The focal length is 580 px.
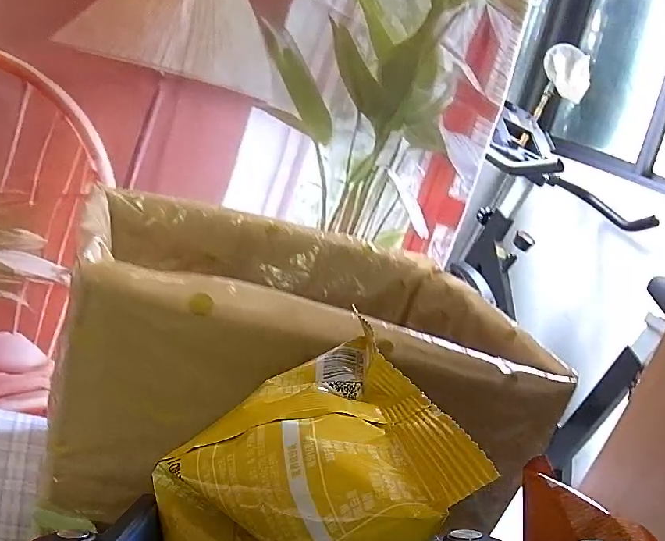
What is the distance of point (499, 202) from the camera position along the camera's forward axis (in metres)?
1.522

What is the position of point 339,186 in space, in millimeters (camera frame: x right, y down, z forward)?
(9, -101, 699)

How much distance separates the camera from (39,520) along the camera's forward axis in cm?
24.9

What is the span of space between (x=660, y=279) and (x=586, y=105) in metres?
1.032

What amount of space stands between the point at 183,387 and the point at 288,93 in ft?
1.438

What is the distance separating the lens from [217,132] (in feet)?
1.912

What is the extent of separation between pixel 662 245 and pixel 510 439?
47.60 inches

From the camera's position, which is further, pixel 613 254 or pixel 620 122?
pixel 620 122

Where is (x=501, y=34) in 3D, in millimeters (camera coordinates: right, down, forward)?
(244, -341, 762)

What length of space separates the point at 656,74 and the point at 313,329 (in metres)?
1.828

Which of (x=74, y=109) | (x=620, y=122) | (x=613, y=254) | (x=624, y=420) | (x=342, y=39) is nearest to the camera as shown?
(x=74, y=109)

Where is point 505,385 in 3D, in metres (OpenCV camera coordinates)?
(0.097, 0.061, 0.312)

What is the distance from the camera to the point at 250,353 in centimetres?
25.4

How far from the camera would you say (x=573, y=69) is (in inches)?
69.10

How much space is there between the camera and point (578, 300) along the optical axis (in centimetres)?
152.1

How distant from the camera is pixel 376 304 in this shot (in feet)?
1.613

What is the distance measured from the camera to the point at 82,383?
0.235 metres

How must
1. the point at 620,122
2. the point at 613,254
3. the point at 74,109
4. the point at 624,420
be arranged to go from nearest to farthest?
1. the point at 74,109
2. the point at 624,420
3. the point at 613,254
4. the point at 620,122

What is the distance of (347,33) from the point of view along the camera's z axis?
24.64 inches

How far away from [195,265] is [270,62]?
0.268m

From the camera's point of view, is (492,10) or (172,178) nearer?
(172,178)

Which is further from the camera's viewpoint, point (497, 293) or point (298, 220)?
point (497, 293)

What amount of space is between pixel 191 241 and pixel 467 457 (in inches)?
13.44
